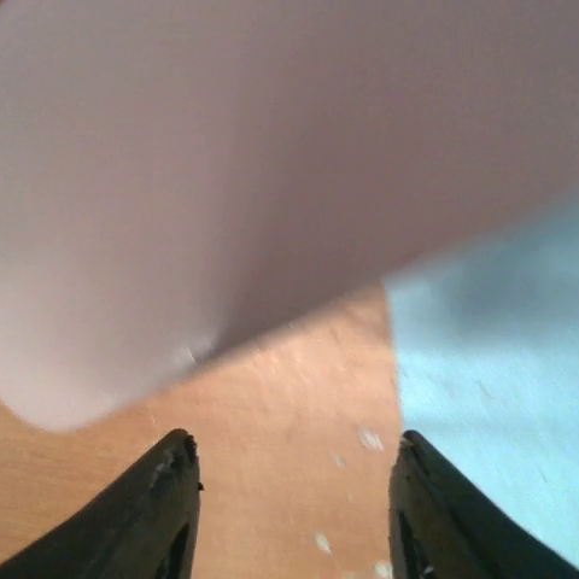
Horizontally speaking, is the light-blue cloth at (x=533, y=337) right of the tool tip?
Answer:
Yep.
